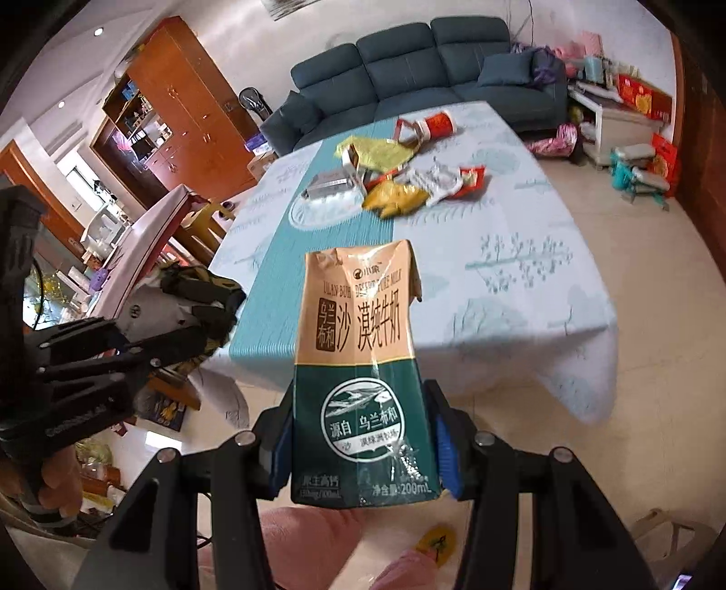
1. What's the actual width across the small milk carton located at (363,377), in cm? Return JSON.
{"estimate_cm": 4.6}
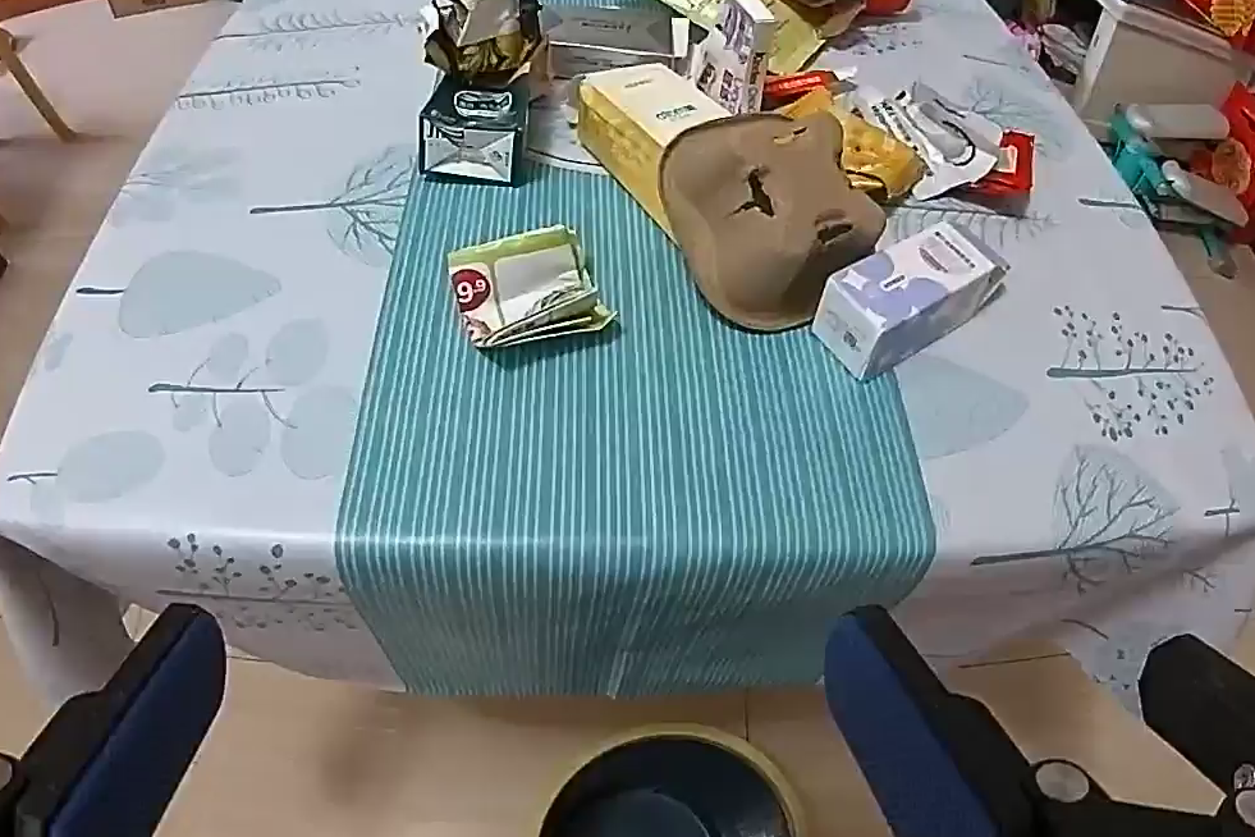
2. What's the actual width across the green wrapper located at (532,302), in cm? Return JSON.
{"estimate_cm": 6.0}
